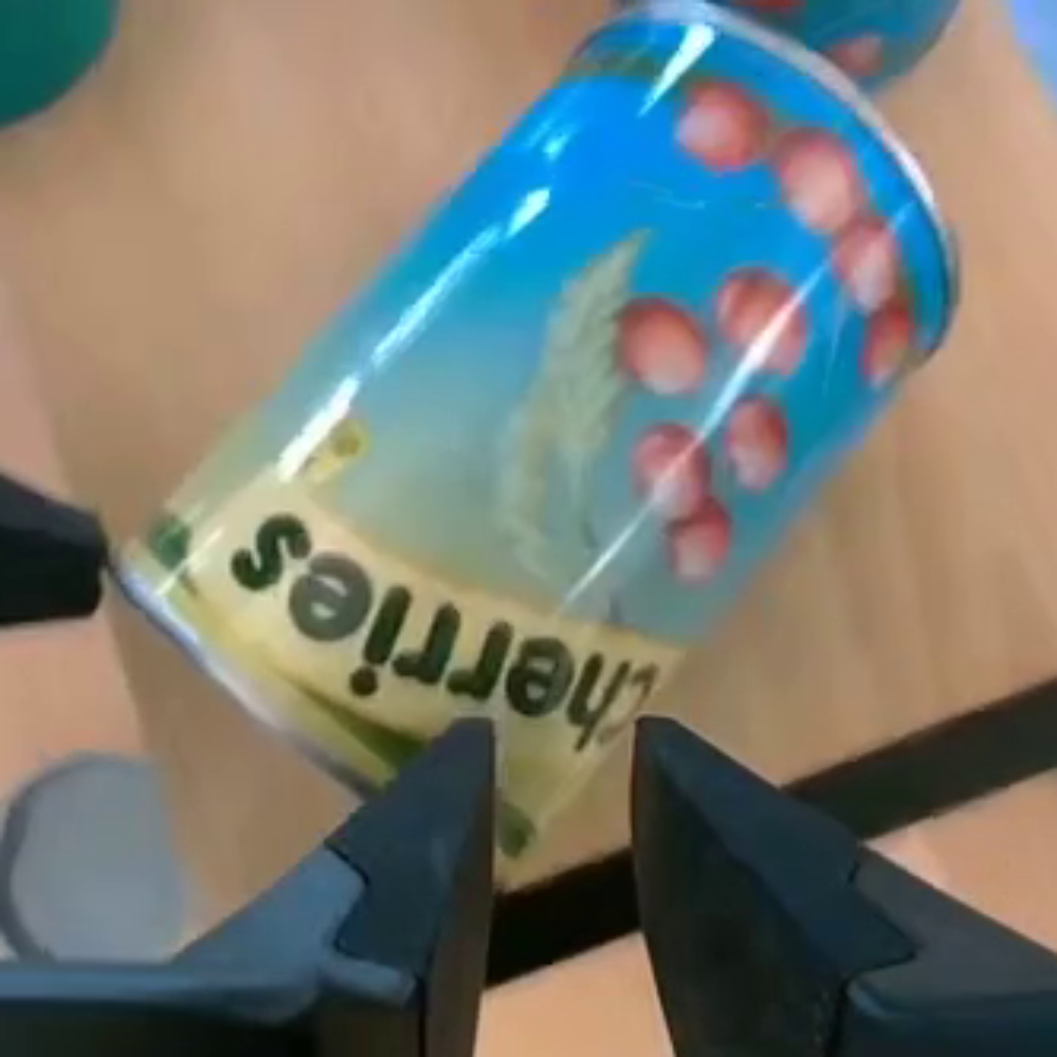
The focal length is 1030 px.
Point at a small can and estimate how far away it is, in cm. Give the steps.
Pixel: (474, 525)
Edges: (290, 735), (864, 103)
Span in pixels = √((864 − 290)² + (735 − 103)²) = 854 px
Physical span ≈ 10.0 cm
Depth = focal length × physical span ÷ span in pixels = 1030 × 10.0 ÷ 854 = 12.1 cm
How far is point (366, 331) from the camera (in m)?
0.12
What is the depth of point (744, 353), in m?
0.12
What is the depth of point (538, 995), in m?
0.30
